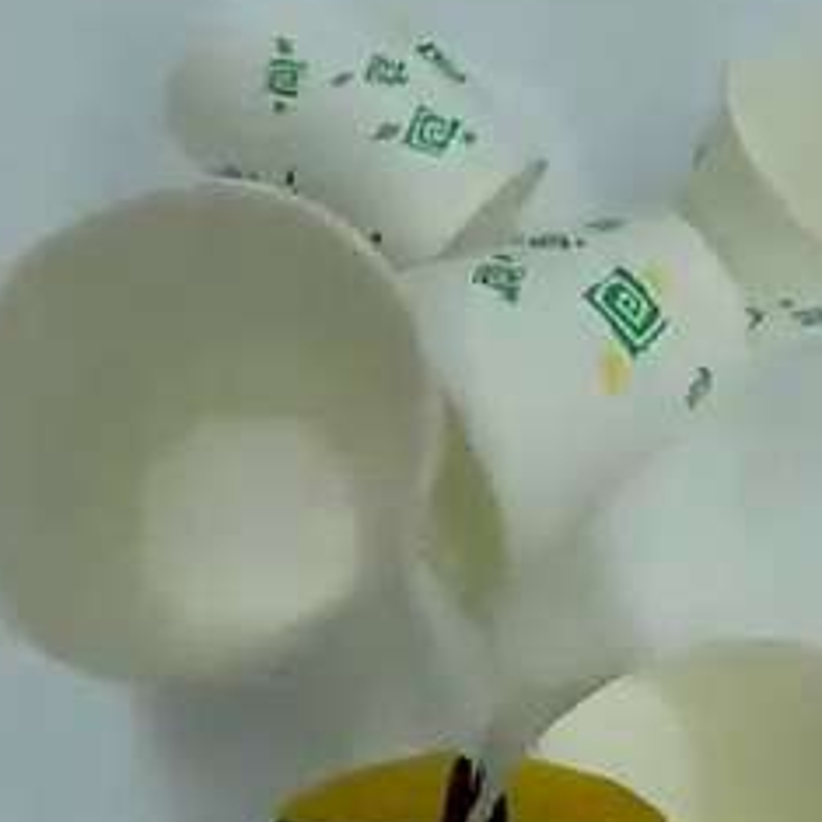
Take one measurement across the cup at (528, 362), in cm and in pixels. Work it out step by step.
Real size ≈ 5.6 cm
Edge pixels: (435, 263), (628, 469)
Apparent size = √((628 − 435)² + (469 − 263)²) = 282 px
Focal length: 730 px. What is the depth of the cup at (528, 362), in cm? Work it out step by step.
Distance = focal length × real size / apparent size = 730 × 5.6 / 282 = 14.5 cm
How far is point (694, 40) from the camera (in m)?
0.273
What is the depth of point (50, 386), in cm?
10.7
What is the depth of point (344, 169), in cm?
16.0
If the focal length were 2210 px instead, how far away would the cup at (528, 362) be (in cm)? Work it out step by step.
Distance = focal length × real size / apparent size = 2210 × 5.6 / 282 = 43.9 cm
